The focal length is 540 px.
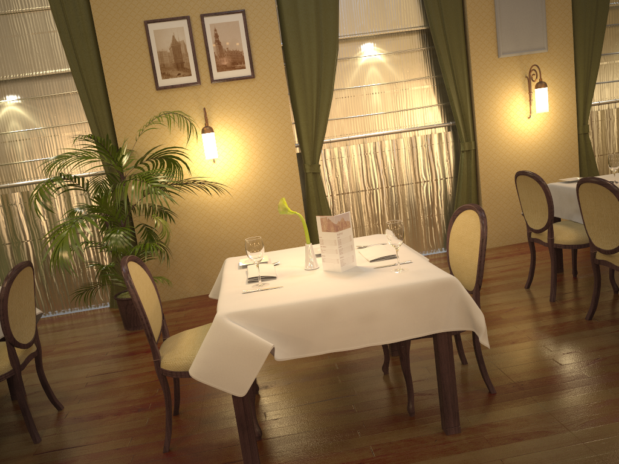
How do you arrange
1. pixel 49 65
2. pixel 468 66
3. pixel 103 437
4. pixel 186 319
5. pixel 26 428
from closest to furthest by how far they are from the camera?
1. pixel 103 437
2. pixel 26 428
3. pixel 186 319
4. pixel 49 65
5. pixel 468 66

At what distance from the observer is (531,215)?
158 inches

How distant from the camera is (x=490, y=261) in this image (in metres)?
5.14

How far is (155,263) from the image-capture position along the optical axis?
5241 mm

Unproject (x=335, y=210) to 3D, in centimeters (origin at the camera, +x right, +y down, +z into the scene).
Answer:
(27, -22, 555)

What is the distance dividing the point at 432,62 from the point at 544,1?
120cm

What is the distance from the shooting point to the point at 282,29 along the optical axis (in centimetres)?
510

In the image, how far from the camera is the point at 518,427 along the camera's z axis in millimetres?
2419

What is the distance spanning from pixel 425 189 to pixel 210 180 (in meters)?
2.22

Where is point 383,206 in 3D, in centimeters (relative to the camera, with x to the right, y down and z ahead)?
(78, -26, 561)

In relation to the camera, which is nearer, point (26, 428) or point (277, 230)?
point (26, 428)

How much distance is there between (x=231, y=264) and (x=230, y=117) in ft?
8.04

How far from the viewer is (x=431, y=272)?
2.34 m

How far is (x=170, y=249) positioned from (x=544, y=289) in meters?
3.38

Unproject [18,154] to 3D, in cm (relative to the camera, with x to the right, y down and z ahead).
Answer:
(-279, -75, 515)

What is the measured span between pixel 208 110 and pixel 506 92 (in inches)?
117

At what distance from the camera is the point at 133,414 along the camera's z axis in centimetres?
305

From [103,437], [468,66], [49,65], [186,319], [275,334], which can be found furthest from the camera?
[468,66]

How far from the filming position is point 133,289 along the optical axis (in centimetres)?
246

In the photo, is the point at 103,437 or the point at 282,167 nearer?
the point at 103,437

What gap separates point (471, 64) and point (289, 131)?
1.92 metres

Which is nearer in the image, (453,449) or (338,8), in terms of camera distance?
(453,449)

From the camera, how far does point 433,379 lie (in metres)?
2.98
